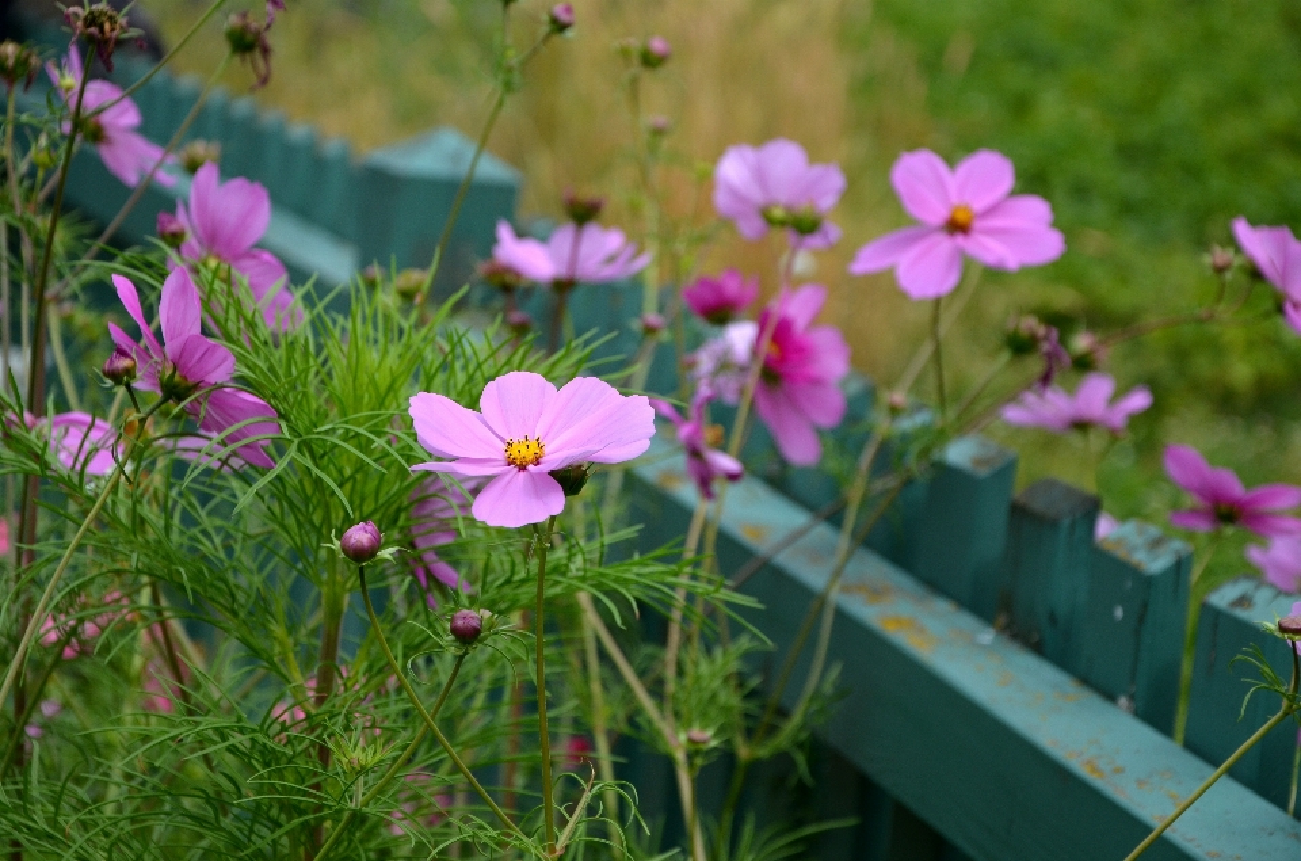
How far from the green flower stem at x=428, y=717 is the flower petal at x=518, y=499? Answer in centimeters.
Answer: roughly 6.9 cm
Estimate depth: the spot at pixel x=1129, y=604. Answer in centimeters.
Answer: Close to 85.1 cm.
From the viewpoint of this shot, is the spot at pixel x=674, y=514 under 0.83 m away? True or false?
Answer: False.
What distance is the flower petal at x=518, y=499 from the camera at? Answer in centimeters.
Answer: 57.6 cm from the camera.
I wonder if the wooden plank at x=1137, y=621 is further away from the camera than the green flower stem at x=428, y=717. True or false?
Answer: True.
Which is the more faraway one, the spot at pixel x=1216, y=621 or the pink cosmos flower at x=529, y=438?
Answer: I'd go with the spot at pixel x=1216, y=621.
